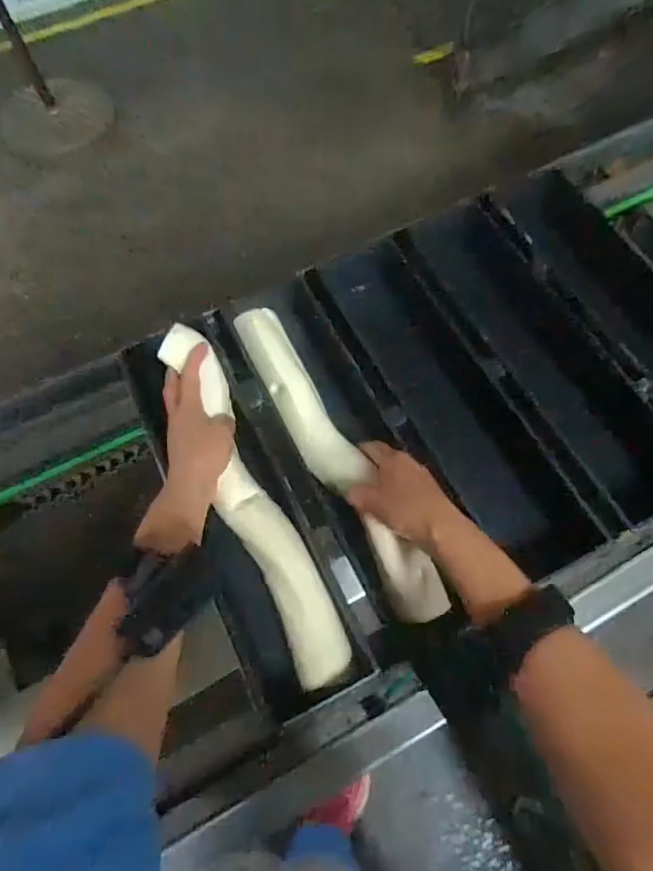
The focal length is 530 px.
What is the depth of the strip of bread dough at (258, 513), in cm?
47.8
